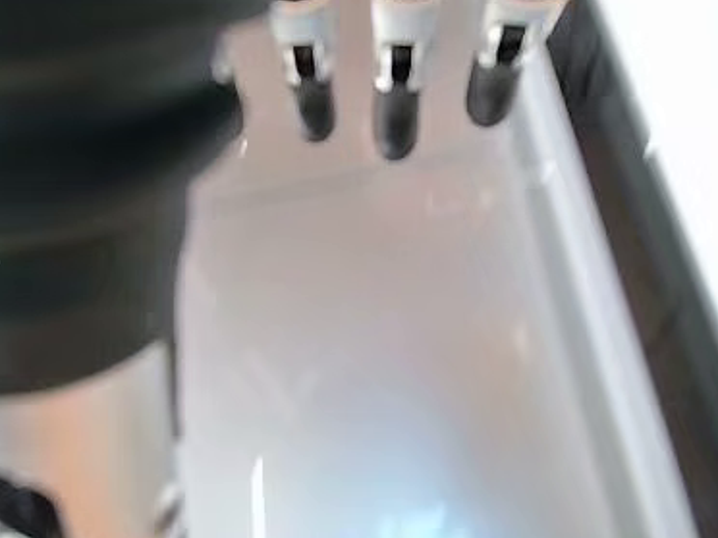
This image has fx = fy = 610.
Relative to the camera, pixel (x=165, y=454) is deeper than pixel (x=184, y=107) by 2 cm.
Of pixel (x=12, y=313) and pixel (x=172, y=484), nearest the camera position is pixel (x=12, y=313).
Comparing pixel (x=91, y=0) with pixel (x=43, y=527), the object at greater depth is pixel (x=43, y=527).
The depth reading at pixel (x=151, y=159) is 6 cm.
